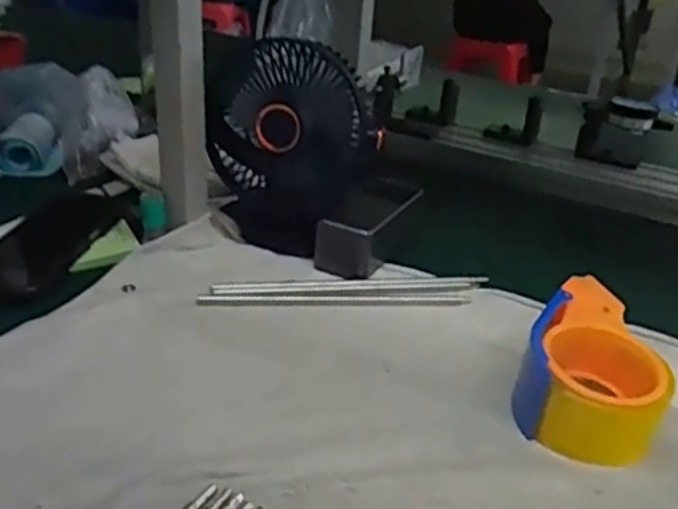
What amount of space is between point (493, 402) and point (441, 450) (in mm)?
65

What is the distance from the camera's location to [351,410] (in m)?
0.517

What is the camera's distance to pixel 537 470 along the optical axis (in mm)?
477

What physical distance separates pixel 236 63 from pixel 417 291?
26.0 cm

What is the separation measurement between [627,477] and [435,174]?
42.9cm

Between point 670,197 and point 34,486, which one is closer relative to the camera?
point 34,486

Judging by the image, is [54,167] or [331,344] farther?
[54,167]

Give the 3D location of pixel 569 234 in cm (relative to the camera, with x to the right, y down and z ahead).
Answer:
(25.6, -2.2, 85.0)

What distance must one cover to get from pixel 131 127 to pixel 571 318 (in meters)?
0.618

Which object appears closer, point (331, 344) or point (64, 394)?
point (64, 394)

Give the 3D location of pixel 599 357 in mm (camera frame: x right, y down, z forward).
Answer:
(173, 68, 509)

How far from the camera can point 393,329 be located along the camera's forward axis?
1.980 feet

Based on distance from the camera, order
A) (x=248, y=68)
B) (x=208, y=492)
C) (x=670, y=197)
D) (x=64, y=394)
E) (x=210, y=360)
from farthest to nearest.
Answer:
(x=670, y=197), (x=248, y=68), (x=210, y=360), (x=64, y=394), (x=208, y=492)

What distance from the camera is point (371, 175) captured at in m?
0.715

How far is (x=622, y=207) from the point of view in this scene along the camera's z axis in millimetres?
828

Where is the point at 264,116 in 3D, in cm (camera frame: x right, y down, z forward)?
(-6.3, -11.8, 64.7)

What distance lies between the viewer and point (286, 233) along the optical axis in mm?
727

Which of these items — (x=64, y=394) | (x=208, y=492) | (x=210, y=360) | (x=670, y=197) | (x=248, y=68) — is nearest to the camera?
(x=208, y=492)

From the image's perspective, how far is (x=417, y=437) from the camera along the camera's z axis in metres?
0.494

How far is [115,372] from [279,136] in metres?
0.252

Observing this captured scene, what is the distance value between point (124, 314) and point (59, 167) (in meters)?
0.359

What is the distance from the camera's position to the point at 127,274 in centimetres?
65.6

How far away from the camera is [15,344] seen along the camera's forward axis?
54.2 cm
